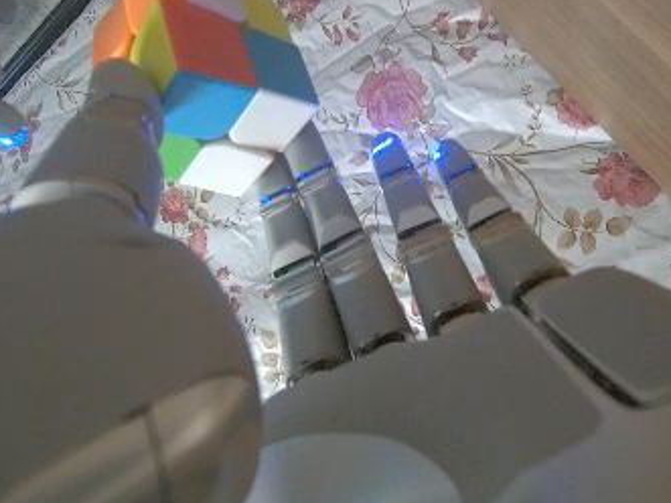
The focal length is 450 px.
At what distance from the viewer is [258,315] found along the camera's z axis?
573 millimetres

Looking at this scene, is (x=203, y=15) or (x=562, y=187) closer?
(x=203, y=15)

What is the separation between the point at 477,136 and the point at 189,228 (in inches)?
15.31

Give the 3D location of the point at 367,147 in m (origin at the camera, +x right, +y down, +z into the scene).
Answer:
(0.042, -0.117, 0.549)

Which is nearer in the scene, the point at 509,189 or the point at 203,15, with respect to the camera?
the point at 203,15

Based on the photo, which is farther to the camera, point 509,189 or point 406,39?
point 406,39

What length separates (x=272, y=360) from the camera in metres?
0.56

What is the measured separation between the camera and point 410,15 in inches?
21.41

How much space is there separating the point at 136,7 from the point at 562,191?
432 millimetres

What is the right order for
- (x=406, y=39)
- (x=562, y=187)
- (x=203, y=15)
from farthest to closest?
(x=406, y=39)
(x=562, y=187)
(x=203, y=15)

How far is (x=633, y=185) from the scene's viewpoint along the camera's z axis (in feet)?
1.41

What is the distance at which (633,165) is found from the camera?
0.43m

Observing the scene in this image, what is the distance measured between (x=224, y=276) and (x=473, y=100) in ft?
1.22

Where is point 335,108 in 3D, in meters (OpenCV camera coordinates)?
(0.002, -0.165, 0.568)

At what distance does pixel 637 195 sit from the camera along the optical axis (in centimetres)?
42.6

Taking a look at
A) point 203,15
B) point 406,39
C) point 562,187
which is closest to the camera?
point 203,15

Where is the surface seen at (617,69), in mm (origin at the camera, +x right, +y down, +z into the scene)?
(231, -136, 348)

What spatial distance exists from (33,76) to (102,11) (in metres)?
0.17

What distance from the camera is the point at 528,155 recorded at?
47.4 cm

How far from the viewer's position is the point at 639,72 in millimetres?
322

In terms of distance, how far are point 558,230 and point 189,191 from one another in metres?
0.47

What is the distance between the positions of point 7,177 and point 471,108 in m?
0.77

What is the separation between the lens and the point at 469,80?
50.6cm
